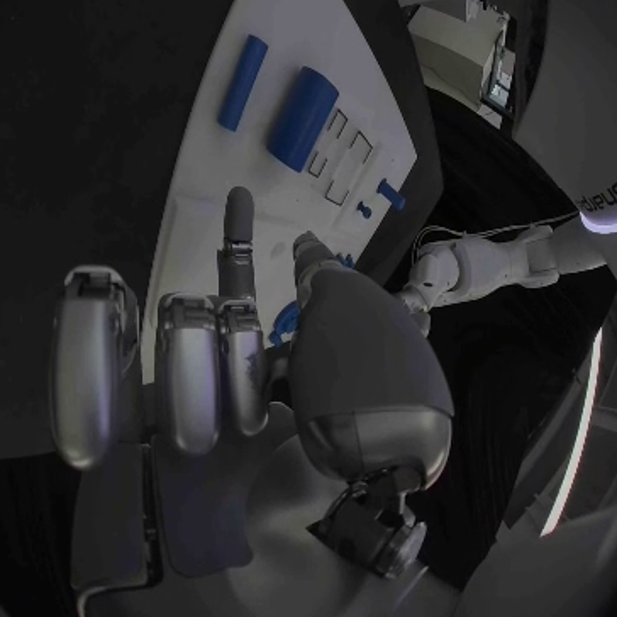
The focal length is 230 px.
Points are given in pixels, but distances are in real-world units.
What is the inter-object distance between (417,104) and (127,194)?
1.266 ft

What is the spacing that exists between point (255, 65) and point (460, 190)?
1.491 metres

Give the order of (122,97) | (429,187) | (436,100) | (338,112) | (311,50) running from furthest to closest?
(436,100)
(429,187)
(338,112)
(311,50)
(122,97)

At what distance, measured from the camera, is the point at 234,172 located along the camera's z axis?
0.512 ft

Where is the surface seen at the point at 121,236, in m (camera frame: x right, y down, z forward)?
(-0.134, -0.039, 0.124)

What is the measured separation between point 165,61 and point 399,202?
306mm

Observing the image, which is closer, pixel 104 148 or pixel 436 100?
pixel 104 148

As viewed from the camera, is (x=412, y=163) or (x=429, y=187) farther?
(x=429, y=187)

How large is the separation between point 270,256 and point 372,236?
259 millimetres

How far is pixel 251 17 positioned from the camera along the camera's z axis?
0.091 m

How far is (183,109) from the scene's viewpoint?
0.104m

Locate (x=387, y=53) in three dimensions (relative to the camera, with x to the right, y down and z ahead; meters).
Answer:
(0.099, -0.215, 0.180)

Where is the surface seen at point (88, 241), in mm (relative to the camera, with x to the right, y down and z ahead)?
(-152, -34, 107)

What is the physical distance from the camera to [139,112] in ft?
0.284

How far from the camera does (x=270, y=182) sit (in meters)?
0.188

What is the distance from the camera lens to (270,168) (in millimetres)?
179

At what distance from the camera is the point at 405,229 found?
1.883ft

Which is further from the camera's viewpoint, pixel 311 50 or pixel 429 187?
pixel 429 187

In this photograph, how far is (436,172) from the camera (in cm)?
51.2

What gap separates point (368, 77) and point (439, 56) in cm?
138.9

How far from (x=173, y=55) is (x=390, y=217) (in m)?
0.440

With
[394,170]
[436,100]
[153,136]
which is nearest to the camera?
[153,136]

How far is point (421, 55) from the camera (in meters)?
0.941
